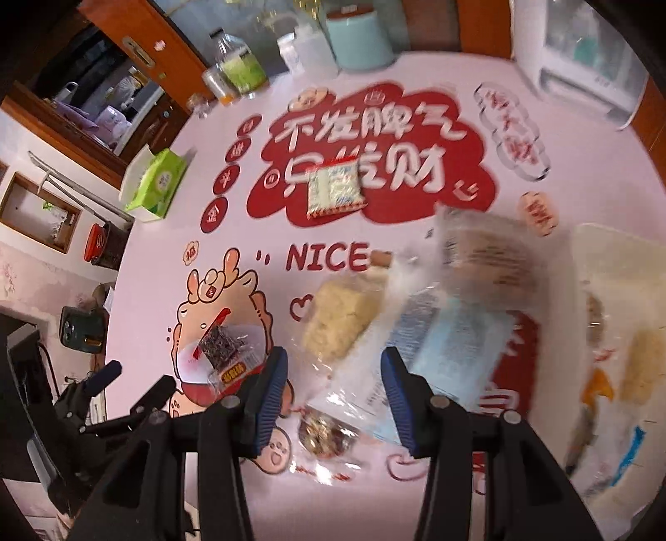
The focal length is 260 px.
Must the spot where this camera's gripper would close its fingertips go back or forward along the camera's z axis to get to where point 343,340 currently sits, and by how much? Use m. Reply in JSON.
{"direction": "forward", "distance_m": 0.074}

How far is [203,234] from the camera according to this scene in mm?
346

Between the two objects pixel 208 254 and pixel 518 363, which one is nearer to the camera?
pixel 518 363

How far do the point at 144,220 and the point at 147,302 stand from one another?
0.19 m

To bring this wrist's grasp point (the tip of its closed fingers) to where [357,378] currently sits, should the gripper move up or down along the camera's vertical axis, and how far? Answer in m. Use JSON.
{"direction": "down", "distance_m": 0.034}

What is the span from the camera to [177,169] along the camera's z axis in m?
0.40

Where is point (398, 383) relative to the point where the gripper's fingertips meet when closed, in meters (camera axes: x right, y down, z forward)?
(0.025, 0.002, -0.036)

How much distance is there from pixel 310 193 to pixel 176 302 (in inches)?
9.89

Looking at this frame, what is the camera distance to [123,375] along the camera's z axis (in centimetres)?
34.5

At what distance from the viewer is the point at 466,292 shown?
0.18 m

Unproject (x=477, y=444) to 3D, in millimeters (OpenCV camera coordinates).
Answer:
(49, 54, 64)

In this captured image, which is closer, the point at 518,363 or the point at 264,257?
the point at 518,363

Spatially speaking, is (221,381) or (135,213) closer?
(221,381)

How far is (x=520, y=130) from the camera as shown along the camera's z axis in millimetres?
235

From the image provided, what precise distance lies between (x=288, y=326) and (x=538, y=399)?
268mm

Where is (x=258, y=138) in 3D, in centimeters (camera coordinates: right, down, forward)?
(-13.0, -25.5, 37.2)

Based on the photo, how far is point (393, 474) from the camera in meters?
0.19

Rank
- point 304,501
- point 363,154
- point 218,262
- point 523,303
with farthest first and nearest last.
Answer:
point 218,262 > point 363,154 > point 304,501 > point 523,303

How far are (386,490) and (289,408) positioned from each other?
0.13m

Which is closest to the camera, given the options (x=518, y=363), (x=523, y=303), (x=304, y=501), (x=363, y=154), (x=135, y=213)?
(x=523, y=303)

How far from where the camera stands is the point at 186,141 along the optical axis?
1.560 ft

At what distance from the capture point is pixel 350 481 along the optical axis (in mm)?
201

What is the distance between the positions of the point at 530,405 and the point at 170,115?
1868 mm

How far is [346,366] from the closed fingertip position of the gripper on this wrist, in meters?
0.07

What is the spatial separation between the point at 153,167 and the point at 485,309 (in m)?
0.56

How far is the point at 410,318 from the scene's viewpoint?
0.19 meters

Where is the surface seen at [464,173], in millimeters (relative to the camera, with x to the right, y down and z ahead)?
(153, -132, 247)
